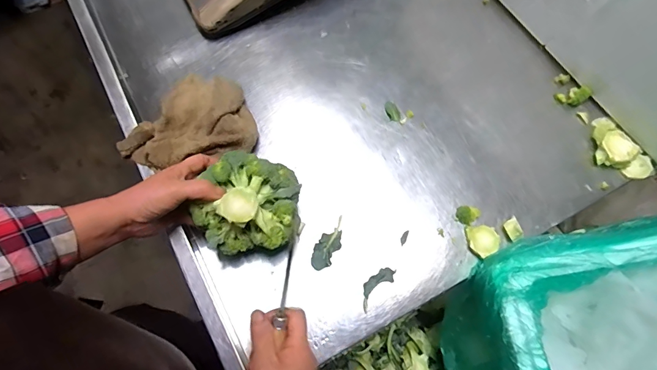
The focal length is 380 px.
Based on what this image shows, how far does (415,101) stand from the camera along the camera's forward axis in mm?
577

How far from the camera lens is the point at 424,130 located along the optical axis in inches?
22.17

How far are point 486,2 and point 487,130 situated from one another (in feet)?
0.769

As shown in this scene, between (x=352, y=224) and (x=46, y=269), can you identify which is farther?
(x=352, y=224)

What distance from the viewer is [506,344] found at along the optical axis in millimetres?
438

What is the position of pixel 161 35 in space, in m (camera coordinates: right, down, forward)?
(-0.264, -0.236, 0.603)

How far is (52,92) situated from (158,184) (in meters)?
1.284

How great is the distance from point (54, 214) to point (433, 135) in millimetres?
474

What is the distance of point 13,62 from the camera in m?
1.375

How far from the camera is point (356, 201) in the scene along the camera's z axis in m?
0.527

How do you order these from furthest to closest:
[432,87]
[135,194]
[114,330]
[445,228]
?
1. [432,87]
2. [445,228]
3. [135,194]
4. [114,330]

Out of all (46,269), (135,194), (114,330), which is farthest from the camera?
(135,194)

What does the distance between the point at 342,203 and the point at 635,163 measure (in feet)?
1.395

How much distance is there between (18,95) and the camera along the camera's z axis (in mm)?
1364

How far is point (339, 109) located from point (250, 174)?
199mm

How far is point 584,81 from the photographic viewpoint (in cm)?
57.1

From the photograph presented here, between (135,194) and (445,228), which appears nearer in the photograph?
(135,194)

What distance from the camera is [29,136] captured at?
4.596ft

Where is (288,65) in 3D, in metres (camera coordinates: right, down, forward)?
(-0.063, -0.187, 0.598)

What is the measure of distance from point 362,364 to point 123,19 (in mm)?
719

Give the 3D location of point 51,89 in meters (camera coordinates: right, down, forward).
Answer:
(-0.990, -0.340, 1.363)

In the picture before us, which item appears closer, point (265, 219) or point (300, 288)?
point (265, 219)

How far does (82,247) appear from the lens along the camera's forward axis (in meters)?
0.385
